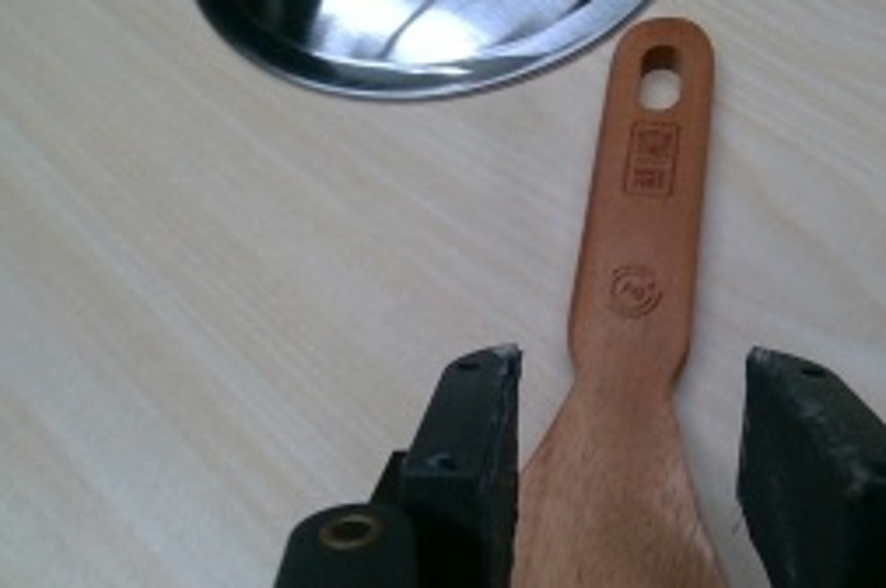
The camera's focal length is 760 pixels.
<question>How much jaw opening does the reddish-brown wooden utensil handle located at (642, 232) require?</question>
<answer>0.9 in</answer>
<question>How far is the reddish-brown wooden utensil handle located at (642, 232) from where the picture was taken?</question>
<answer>6.5 in</answer>
